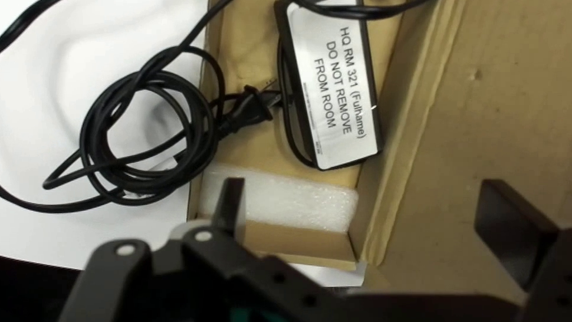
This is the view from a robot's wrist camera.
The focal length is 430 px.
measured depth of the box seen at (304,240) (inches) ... 13.1
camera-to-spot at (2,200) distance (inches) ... 12.5
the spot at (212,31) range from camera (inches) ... 10.3
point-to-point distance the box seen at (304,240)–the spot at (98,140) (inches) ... 6.6
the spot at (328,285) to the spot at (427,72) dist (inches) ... 8.0
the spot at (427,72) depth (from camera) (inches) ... 9.6
